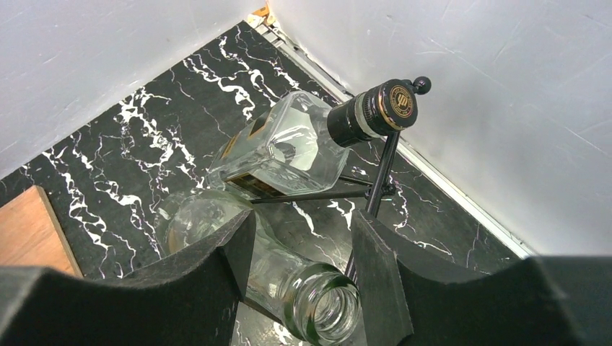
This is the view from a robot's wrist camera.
Operator: Give the depth of the spot at pixel (346, 126) relative to the camera.
Robot: 0.197 meters
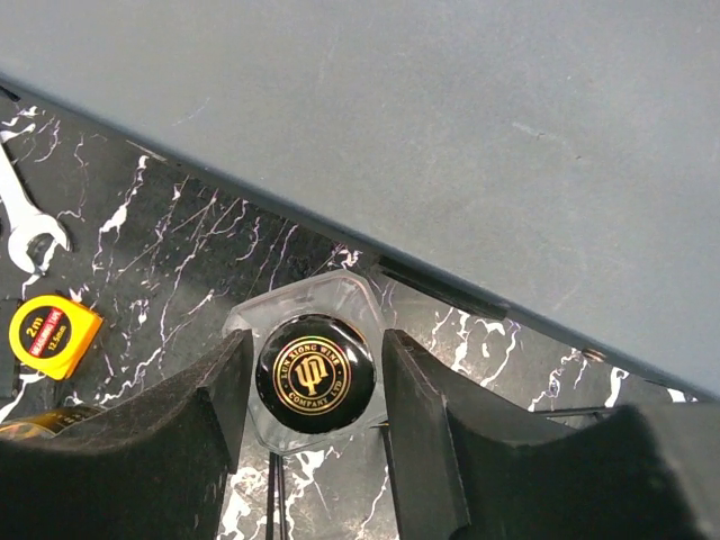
Operator: Give the depth of the spot at pixel (64, 167) relative to the camera.
Robot: 0.388 meters
